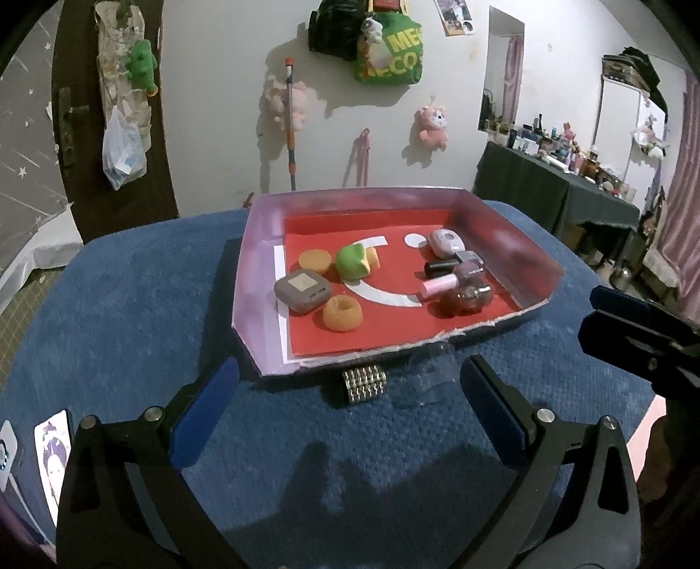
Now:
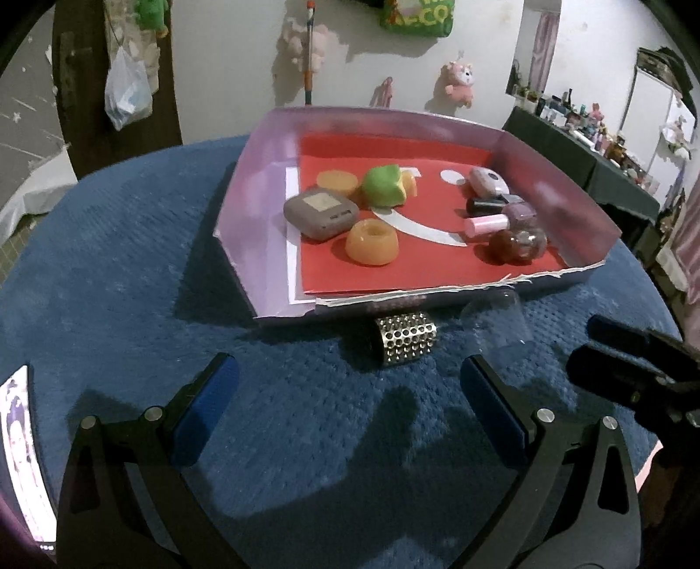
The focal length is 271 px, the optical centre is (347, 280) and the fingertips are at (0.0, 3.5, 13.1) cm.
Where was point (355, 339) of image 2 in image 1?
[330, 385]
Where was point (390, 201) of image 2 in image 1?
[357, 275]
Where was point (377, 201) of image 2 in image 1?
[347, 276]
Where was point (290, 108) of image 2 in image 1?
[274, 192]
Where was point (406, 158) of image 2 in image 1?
[375, 228]
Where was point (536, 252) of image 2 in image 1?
[483, 302]
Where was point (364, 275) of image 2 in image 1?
[336, 339]
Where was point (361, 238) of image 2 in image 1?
[333, 311]
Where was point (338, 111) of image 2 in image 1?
[316, 192]
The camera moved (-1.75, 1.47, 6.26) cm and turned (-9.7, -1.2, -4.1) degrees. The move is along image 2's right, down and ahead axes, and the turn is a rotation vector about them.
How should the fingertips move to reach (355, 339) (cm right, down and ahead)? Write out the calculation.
Same point in image 1: (330, 385)
Lens distortion: too large to triangulate
Depth by eye ≈ 14.9 cm
Right of the camera = (x - centre x) · depth / focal length = (355 - 347) · 14.9 / 271 = 0.4 cm
Down from the camera = (y - centre y) · depth / focal length = (339 - 280) · 14.9 / 271 = 3.2 cm
Offset = (right, down, depth) - fingertips = (0.4, 3.2, 14.9) - (0.0, 3.5, 13.1) = (0.4, -0.3, 1.8) cm
Is that point where the fingertips would close? no
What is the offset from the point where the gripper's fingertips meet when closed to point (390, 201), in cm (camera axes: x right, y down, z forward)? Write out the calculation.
Same point in image 1: (357, 275)
Lens distortion: too large to triangulate
Depth by eye ≈ 22.4 cm
Right of the camera ≈ 3.7 cm
Down from the camera ≈ -6.7 cm
Offset = (right, down, depth) - fingertips = (3.7, -6.7, 22.4) - (0.0, 3.5, 13.1) = (3.7, -10.2, 9.3) cm
Is that point where the fingertips would close? no
